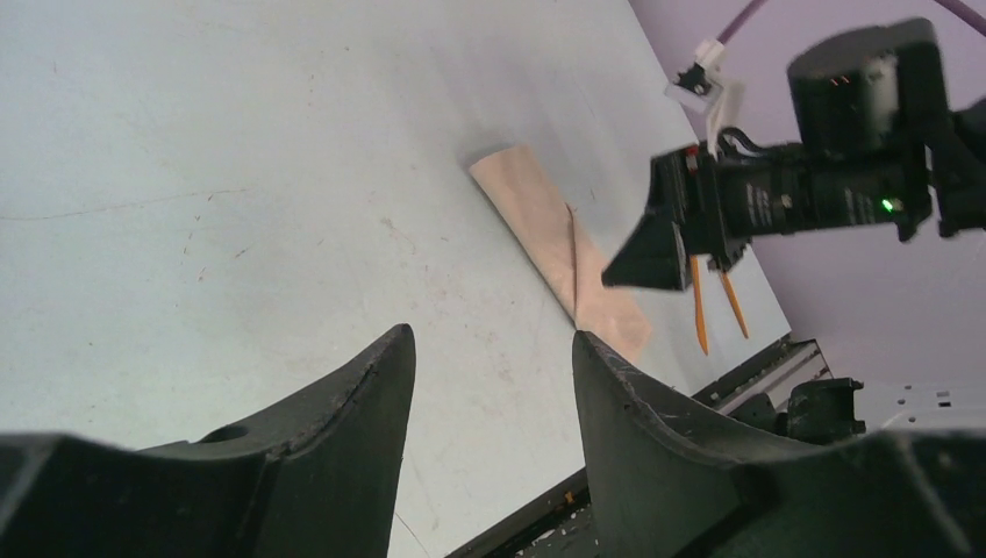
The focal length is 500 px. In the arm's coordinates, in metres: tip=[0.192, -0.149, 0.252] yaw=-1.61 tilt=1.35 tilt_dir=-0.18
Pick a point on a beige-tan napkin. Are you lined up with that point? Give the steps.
Beige-tan napkin: pixel (508, 173)
Spot straight below the gripper: (300, 437)
Error right in the picture ≈ 0.174 m
Error up in the picture ≈ 0.288 m
Picture right, in the arm's axes = (cos(yaw), sin(yaw)) = (cos(-1.61), sin(-1.61)) = (-0.039, -0.999)
Picture up, in the arm's axes = (-sin(yaw), cos(yaw)) = (0.999, -0.039)
Move = error right × picture right + error up × picture up = 0.174 × (-0.039, -0.999) + 0.288 × (0.999, -0.039) = (0.281, -0.185) m
New position = tip + move = (0.192, -0.149) + (0.281, -0.185) = (0.473, -0.334) m
Distance to move = √(0.281² + (-0.185)²) = 0.336 m
Lined up (within 0.02 m)? 0.336 ≥ 0.02, so no
